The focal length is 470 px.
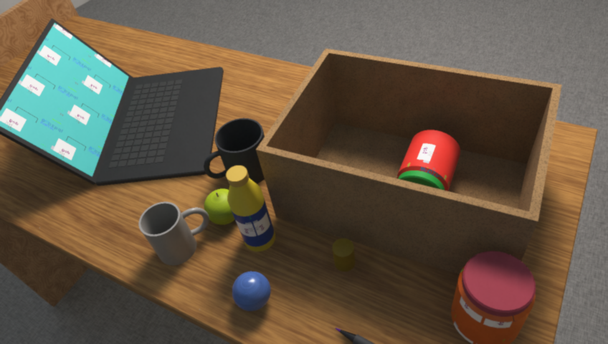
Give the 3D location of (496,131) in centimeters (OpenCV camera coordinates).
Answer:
(32.5, -6.8, 78.6)

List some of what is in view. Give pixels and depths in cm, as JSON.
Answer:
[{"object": "bottle", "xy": [249, 210], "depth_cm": 68.4}, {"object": "mug", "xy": [238, 140], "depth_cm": 88.9}, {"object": "jar", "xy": [431, 160], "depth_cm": 73.4}]

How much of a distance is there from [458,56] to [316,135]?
168.3cm

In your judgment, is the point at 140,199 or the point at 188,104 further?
the point at 188,104

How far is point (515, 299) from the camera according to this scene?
0.55 m

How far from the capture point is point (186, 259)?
2.524ft

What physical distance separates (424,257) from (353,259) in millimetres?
106

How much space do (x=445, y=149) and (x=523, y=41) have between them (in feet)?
6.15

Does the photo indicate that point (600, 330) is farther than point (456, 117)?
Yes

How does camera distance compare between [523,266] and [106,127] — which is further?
[106,127]

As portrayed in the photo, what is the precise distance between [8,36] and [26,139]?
606 mm

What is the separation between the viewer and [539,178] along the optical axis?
58.1 centimetres

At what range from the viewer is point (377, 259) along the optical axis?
0.73 m

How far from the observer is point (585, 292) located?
1442mm

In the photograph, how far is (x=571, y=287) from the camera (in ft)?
4.78

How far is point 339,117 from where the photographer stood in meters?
0.93

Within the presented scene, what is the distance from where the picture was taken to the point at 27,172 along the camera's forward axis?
3.171 feet

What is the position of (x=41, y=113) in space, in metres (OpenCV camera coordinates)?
(-0.493, -0.110, 0.876)
